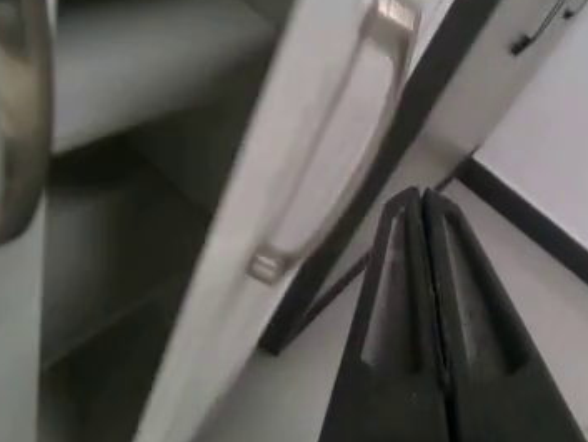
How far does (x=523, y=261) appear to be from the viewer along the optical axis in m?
1.384

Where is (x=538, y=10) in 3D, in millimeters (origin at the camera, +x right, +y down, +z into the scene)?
(337, -293, 715)

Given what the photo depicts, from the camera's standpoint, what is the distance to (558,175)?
4.505 feet

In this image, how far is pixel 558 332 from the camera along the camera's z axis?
1.237m

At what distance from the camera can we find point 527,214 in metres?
1.448

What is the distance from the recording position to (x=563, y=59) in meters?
1.246

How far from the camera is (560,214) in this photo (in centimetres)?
141.2

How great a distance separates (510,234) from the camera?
4.727 feet

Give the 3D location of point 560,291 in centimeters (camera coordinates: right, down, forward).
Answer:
(70.2, 18.6, 135.3)

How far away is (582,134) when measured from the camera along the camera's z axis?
1.295 metres

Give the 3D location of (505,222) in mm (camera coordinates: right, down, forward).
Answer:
(591, 4, 1465)

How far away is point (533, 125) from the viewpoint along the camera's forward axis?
4.452 ft

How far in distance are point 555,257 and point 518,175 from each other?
0.838 ft
